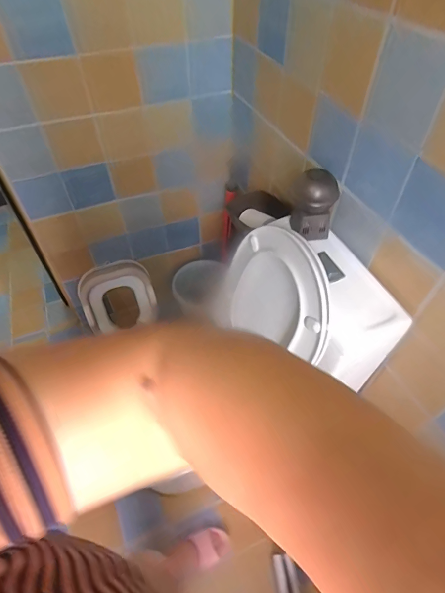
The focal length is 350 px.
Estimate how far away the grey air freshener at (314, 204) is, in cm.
77.6
